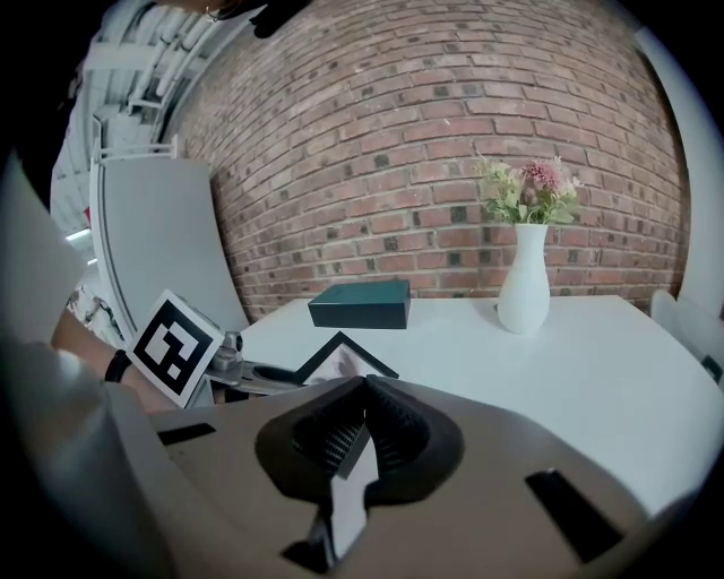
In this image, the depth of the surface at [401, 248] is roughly 19.2 inches.
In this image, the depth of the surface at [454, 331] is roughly 13.3 inches.
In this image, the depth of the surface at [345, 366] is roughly 7.8 inches.
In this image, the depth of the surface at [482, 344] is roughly 11.2 inches.
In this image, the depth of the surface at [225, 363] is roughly 4.7 inches.
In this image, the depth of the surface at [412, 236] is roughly 18.3 inches.
